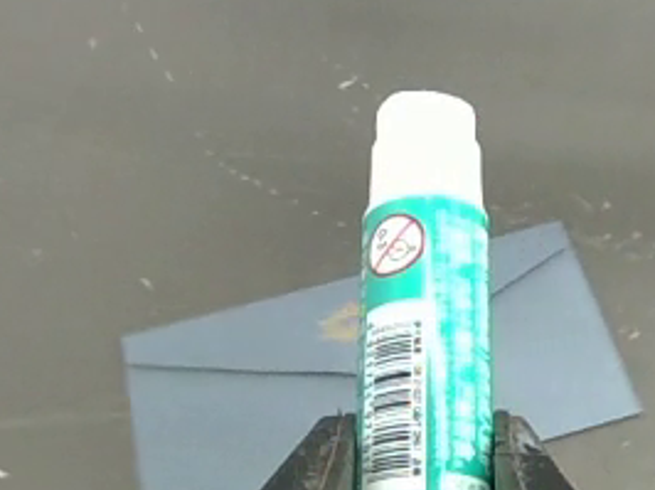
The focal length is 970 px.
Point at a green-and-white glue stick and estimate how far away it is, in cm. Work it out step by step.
Pixel: (424, 365)
Edges: (360, 360), (491, 360)
Span in the image = 491 - 360 = 131 px
True span: about 1.8 cm
Depth = focal length * true span / span in the image = 970 * 1.8 / 131 = 13.3 cm
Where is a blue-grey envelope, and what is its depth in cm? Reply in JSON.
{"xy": [227, 385], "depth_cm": 44.7}
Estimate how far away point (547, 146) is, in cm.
50.7
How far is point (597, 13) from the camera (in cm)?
55.7
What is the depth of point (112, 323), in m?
0.472
